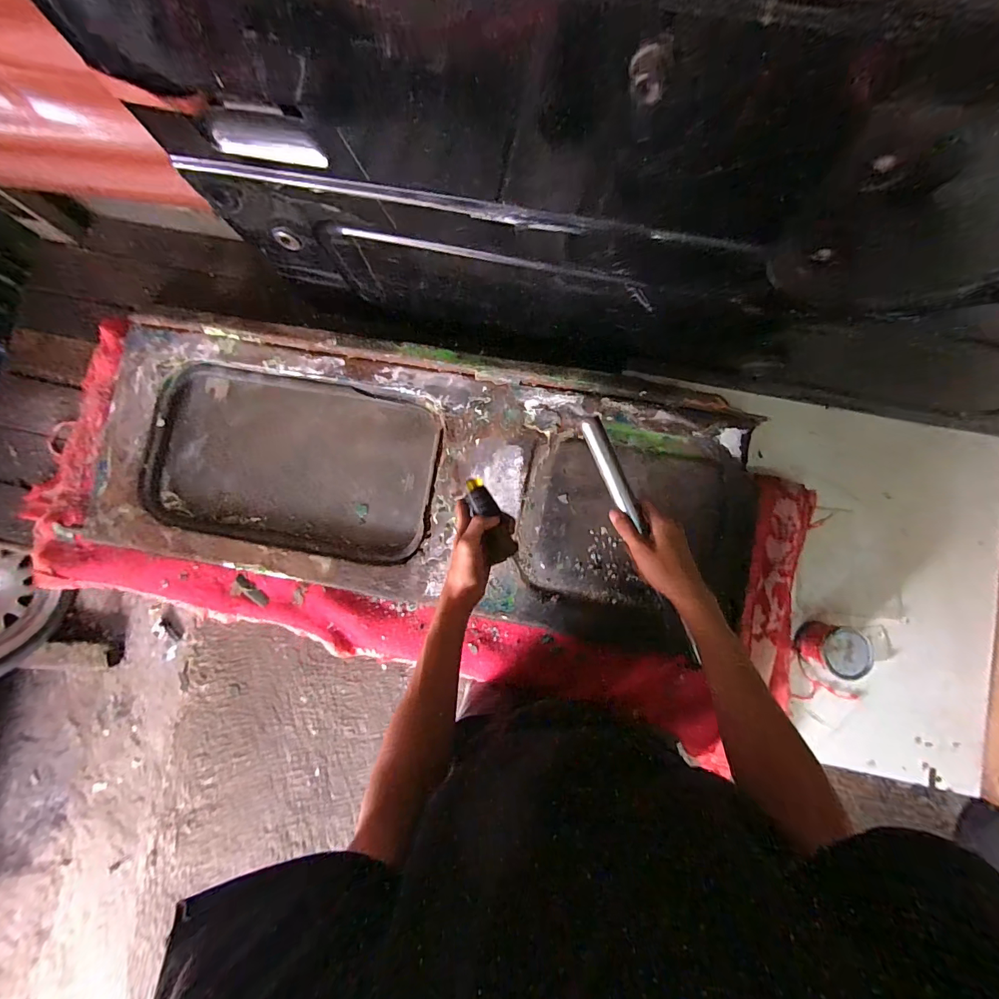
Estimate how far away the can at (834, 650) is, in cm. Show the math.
Endpoints: (797, 628), (872, 668)
True size ~ 12.7 cm
Size in the image = sqrt((872 - 797)**2 + (668 - 628)**2) = 85 px
Focal length ~ 440 px
Distance = focal length * true size / size in the image = 440 * 12.7 / 85 = 65.7 cm
